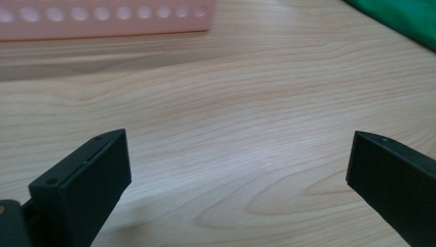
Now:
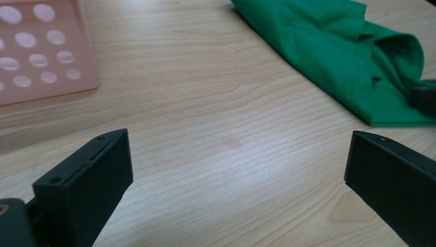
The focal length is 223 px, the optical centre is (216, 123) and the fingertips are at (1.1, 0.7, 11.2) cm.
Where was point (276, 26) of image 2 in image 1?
out of view
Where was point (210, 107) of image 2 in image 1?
[305, 56]
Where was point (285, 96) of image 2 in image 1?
[372, 55]
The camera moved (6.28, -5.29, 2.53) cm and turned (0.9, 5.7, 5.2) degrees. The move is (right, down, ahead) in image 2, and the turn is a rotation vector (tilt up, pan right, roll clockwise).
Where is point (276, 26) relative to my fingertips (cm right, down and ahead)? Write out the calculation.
Same point in image 1: out of view, so can't triangulate
Estimated depth ≈ 25.3 cm
Right of the camera = (x − centre x) × depth / focal length = (276 − 216) × 25.3 / 223 = 6.8 cm
Down from the camera = (y − centre y) × depth / focal length = (26 − 123) × 25.3 / 223 = -11.0 cm
From the fingertips = (right, down, depth) − fingertips = (6.8, -11.0, 25.3) − (1.1, 0.7, 11.2) = (5.7, -11.7, 14.1) cm
If I closed now, would that point be between the fingertips? no
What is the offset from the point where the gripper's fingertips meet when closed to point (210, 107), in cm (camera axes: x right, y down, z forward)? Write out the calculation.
Same point in image 1: (305, 56)
Lens distortion: small
Corrected for the turn = (305, 56) rotated by (-0.9, -5.7, -5.2) degrees = (274, 55)
Parallax in x = 274 − 210 = 64 px
Pixels from centre = 274 − 216 = 58 px
Depth = (focal length × move right − pixels from centre × move ahead) / parallax = (223 × 6.28 − 58 × 2.53) / 64 = (1400.44 − 146.74) / 64 = 1253.7 / 64 = 19.6 cm
Right of the camera = (x − centre x) × depth / focal length = (210 − 216) × 19.6 / 223 = -0.5 cm
Down from the camera = (y − centre y) × depth / focal length = (107 − 123) × 19.6 / 223 = -1.4 cm
From the fingertips = (right, down, depth) − fingertips = (-0.5, -1.4, 19.6) − (1.1, 0.7, 11.2) = (-1.6, -2.1, 8.4) cm
If I closed now, would that point be between the fingertips? no
